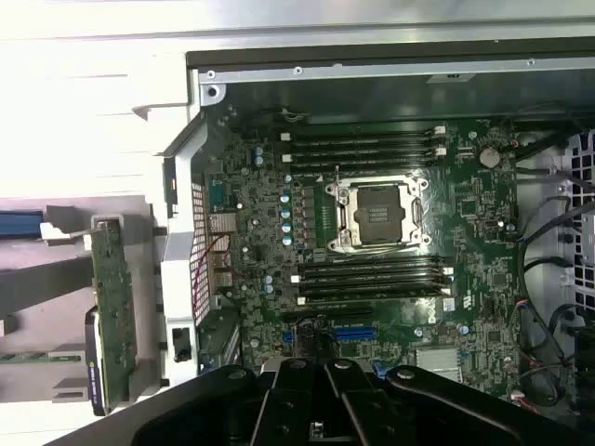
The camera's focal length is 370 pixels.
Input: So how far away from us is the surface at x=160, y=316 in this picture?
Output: 37.8 centimetres or so.
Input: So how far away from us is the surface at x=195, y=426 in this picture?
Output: 8.9 centimetres or so.
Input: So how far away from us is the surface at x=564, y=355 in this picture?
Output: 34.6 centimetres or so.
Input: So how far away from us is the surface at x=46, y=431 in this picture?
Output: 38.0 centimetres or so.
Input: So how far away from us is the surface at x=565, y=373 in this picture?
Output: 34.4 centimetres or so.
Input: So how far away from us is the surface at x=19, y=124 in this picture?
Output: 37.1 centimetres or so.
